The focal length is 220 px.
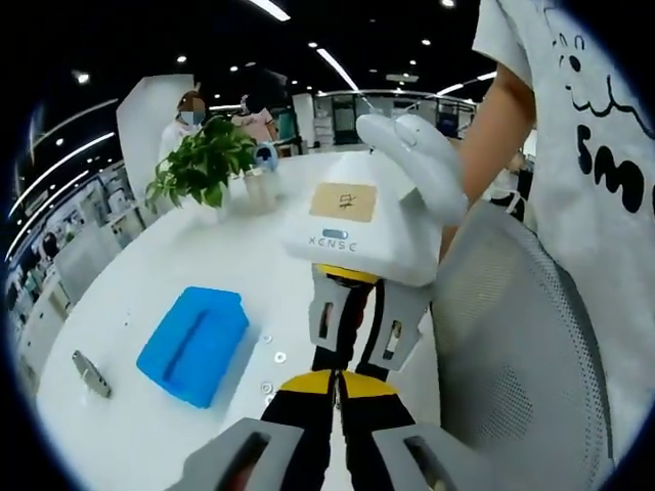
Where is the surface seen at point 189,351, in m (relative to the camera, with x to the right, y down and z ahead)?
(-0.228, 0.132, 0.254)

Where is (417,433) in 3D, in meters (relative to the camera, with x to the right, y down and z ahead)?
(0.025, 0.054, 0.051)

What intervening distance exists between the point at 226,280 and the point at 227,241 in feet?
0.554

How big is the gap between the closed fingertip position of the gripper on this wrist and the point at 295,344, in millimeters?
174

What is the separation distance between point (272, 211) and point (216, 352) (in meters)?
0.498

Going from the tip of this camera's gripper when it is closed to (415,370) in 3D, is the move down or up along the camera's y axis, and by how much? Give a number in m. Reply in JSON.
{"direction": "down", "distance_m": 0.068}

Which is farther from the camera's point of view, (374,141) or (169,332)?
(169,332)

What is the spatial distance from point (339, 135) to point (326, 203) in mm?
6081

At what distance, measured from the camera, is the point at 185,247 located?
1.701ft

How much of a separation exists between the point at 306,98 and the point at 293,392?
634.1cm

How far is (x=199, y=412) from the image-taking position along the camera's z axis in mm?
182

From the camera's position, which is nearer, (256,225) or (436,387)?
(436,387)

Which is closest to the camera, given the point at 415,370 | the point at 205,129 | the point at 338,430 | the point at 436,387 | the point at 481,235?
the point at 338,430

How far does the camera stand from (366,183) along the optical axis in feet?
0.261

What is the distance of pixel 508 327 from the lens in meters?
0.163

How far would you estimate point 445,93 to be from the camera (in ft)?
12.467

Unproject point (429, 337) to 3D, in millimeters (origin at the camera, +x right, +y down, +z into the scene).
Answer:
(120, 96, 259)

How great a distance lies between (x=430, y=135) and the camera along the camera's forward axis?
6.1 centimetres

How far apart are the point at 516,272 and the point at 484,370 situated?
111 millimetres

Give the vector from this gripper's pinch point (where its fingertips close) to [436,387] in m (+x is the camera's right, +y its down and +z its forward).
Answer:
(0.110, 0.083, 0.088)

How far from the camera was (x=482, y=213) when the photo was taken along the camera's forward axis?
25.9 centimetres

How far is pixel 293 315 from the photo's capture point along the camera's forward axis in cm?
31.2

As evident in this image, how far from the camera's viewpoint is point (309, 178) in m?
0.902

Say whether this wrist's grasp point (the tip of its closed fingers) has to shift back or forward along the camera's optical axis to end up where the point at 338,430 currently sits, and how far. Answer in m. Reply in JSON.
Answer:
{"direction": "forward", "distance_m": 0.062}

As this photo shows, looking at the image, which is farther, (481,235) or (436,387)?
(481,235)

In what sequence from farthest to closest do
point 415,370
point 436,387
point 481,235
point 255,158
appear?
point 255,158 → point 481,235 → point 415,370 → point 436,387

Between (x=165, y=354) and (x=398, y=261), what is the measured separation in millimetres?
347
